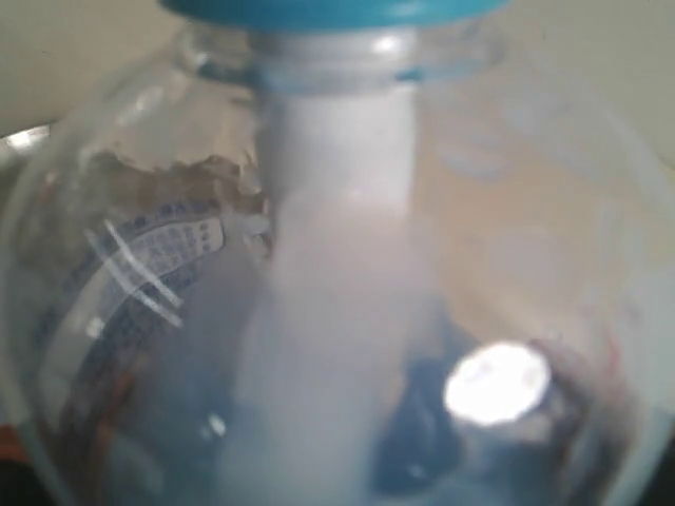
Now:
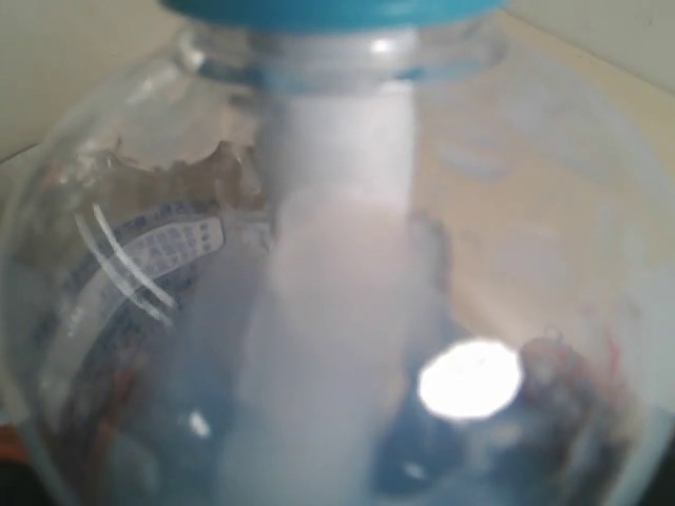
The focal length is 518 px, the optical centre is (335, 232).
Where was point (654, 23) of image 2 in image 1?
[549, 35]
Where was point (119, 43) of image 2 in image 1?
[57, 34]
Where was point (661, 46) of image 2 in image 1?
[555, 56]
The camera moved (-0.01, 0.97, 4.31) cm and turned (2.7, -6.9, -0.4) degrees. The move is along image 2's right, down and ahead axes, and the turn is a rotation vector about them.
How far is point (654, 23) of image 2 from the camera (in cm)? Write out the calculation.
Match in image 1: (549, 35)
Lens distortion: small
Corrected for the turn = (549, 35) rotated by (-2.7, 6.9, 0.4) degrees = (623, 53)
Disparity in x = 623 - 654 = -31 px
Pixels from centre = 623 - 335 = 288 px
Depth = (focal length × move right - pixels from centre × move ahead) / disparity = (518 × (-0.01) - 288 × 4.31) / (-31) = (-5.18 - 1241.28) / (-31) = -1246.46 / (-31) = 40.2 cm
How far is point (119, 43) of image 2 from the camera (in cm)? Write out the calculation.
Match in image 1: (57, 34)
Lens distortion: small
Corrected for the turn = (57, 34) rotated by (-2.7, 6.9, 0.4) degrees = (138, 70)
Disparity in y = 70 - 43 = 27 px
Pixels from centre = 70 - 232 = -162 px
Depth = (focal length × move down - pixels from centre × move ahead) / disparity = (518 × 0.97 - (-162) × 4.31) / 27 = (502.46 - (-698.22)) / 27 = 1200.68 / 27 = 44.5 cm
